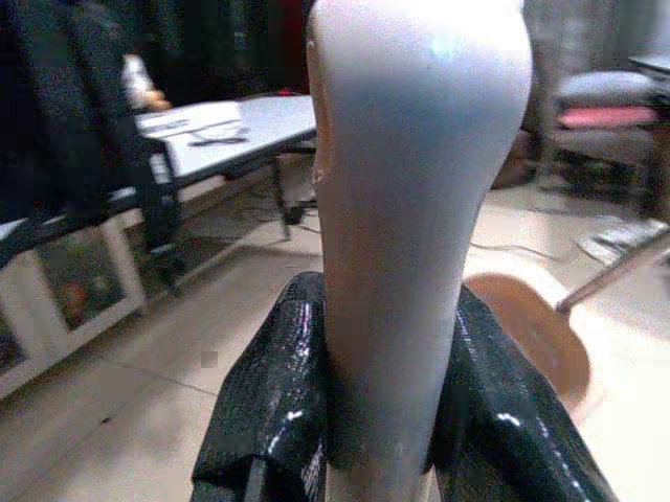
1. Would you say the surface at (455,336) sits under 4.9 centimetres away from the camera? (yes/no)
No
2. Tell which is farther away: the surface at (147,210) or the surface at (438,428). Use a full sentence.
Ranking the surface at (147,210) and the surface at (438,428) by depth, the farther comes out as the surface at (147,210).
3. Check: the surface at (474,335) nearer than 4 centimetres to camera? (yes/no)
No
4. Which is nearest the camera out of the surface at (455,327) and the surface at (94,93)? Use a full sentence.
Of the surface at (455,327) and the surface at (94,93), nearest the camera position is the surface at (455,327).
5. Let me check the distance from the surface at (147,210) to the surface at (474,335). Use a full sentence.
The estimated distance from the surface at (474,335) to the surface at (147,210) is 56.8 centimetres.
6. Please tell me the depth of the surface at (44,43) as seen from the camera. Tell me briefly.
The depth at the surface at (44,43) is 44.3 centimetres.
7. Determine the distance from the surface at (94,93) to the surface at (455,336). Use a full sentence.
As the crow flies, the surface at (94,93) to the surface at (455,336) is 55.4 centimetres.
